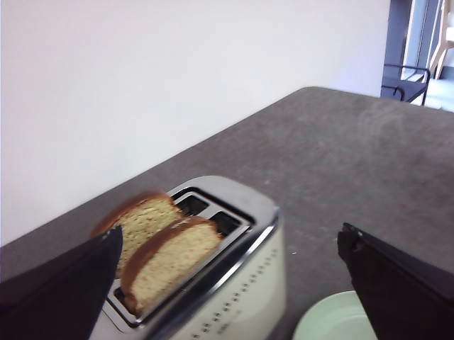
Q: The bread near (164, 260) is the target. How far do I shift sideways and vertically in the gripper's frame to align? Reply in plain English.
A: In the gripper's own frame, pointing the fingers straight at the bread near (164, 260) calls for a shift of 6.1 centimetres left and 10.7 centimetres down.
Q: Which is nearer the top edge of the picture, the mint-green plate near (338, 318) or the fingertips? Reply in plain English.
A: The fingertips are nearer the top of the picture than the mint-green plate near (338, 318).
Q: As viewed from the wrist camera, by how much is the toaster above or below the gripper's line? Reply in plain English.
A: Should be 15.7 centimetres down.
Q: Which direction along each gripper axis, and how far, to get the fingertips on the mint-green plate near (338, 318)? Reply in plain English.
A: Shift 14.1 centimetres right, 26.5 centimetres down and 22.1 centimetres forward.
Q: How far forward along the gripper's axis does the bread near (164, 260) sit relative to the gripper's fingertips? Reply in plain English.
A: Roughly 13.0 centimetres.
